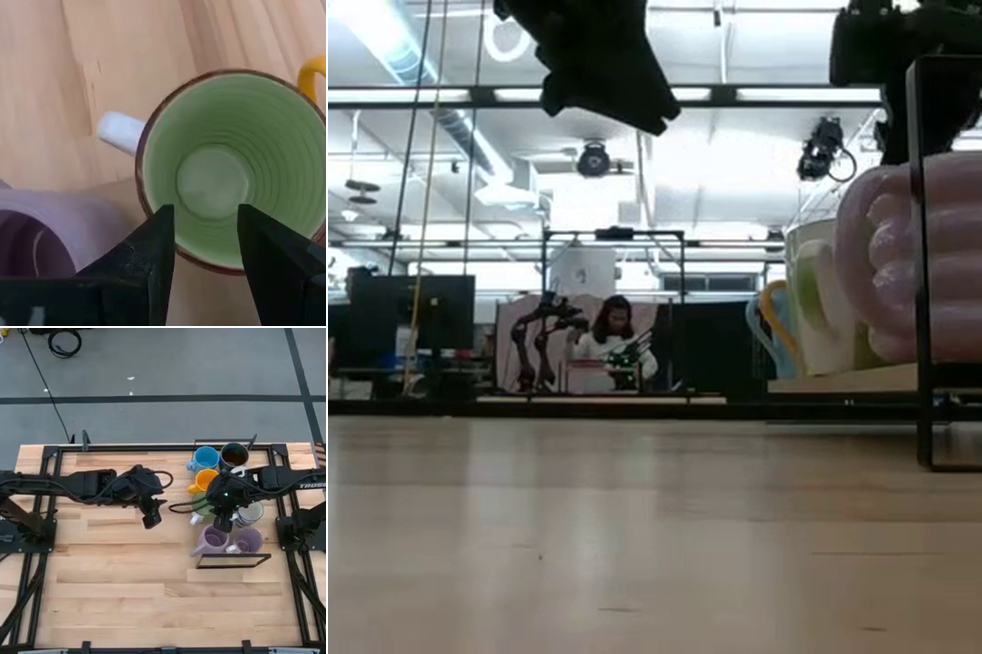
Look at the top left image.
**What side-to-side motion aligns the claw with the purple mug at (4, 230)? Tell me briefly.**
Probably 10.8 cm left.

**How far forward of the tool tip is the green mug at (238, 172), along the tool axis? Tell me briefly.**
Looks like 7.4 cm.

**To get the purple mug at (4, 230) straight ahead of the gripper, up or down in its camera view? Tell me briefly.**
Should be down.

